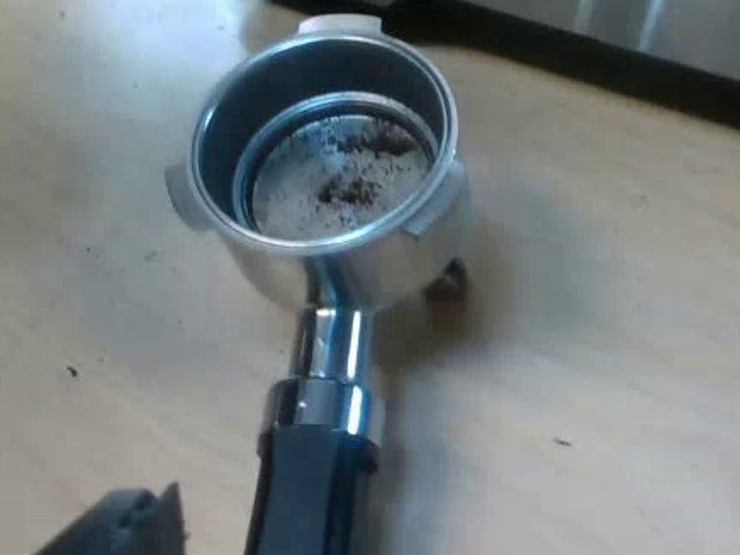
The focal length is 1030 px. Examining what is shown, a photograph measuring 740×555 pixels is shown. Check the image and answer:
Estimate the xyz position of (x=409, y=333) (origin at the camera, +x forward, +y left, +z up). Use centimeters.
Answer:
(26.9, -1.0, -1.5)

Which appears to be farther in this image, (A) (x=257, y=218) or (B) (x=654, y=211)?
(B) (x=654, y=211)

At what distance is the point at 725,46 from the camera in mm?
261

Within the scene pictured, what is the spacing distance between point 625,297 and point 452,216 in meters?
0.069

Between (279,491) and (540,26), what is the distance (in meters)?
0.155

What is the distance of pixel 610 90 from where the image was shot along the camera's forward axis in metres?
0.308

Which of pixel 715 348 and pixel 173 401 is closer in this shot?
pixel 715 348

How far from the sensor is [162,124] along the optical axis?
0.334 metres

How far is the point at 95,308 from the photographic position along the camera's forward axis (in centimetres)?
29.4

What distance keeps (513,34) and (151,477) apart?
176 millimetres

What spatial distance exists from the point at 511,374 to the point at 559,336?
0.053 feet

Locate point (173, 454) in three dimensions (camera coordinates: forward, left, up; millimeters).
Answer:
(260, 48, -44)

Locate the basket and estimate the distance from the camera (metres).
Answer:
(331,170), 0.246 metres

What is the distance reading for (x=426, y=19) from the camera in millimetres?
342

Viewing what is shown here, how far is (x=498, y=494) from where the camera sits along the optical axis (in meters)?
0.237

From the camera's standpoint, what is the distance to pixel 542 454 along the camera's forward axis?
0.790 feet

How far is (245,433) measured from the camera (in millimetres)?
260

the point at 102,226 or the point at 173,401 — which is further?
the point at 102,226
